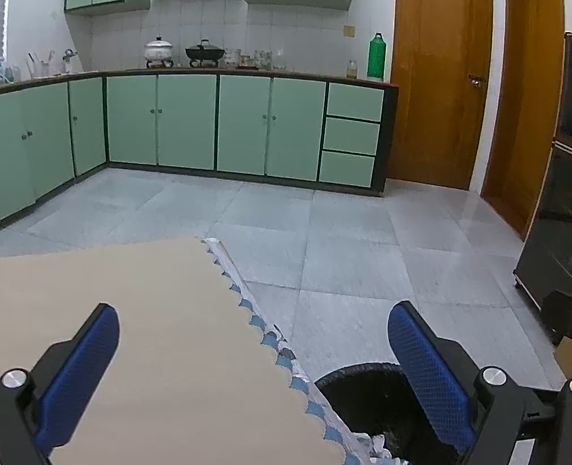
how far the bin @ (371, 420) from the beige tablecloth @ (178, 358) 49 cm.
What's the camera's distance to the beige tablecloth @ (178, 358)? 36 cm.
Give me the range from the camera to point (304, 252). 161 cm.
Tell me whether point (250, 85) is closer to the camera than the bin @ (371, 420). No.
Let me know the depth of point (84, 165). 214 cm.
Depth order question: does point (393, 279) come after point (311, 145) going away from the camera? No.
How far off is point (459, 434) from whoever took this picture? 7 cm.
how about point (166, 208), is it farther than 250 cm from the camera No.
